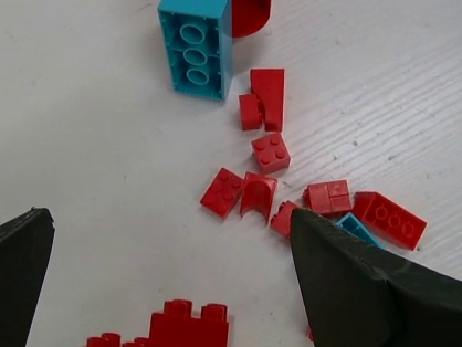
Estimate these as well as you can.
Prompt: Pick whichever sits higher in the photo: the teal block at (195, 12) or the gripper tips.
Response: the teal block at (195, 12)

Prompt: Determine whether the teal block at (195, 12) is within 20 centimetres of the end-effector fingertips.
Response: yes

